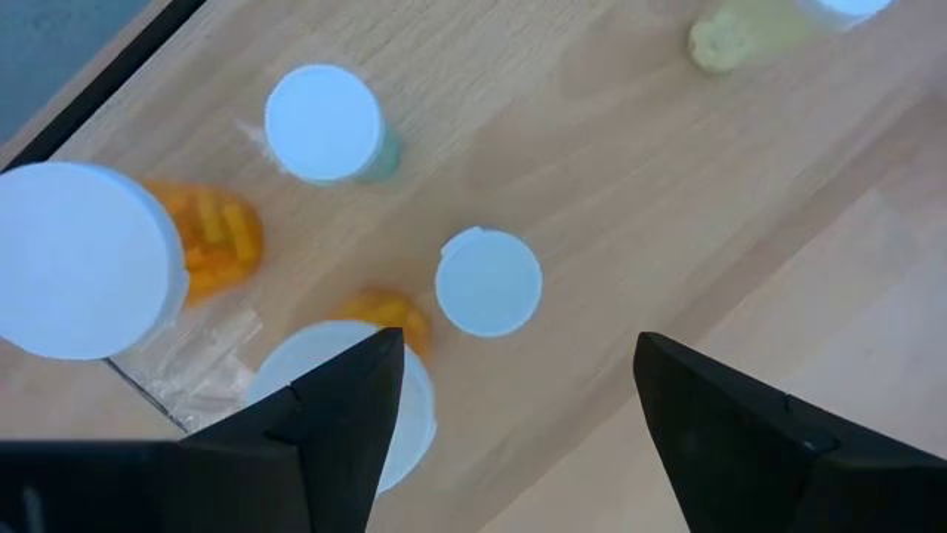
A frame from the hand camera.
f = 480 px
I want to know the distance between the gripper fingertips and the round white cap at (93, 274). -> 9.8 centimeters
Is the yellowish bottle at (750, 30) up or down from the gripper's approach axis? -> up
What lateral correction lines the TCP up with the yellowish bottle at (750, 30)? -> right 8.8 centimeters
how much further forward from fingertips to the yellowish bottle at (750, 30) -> 9.3 centimeters
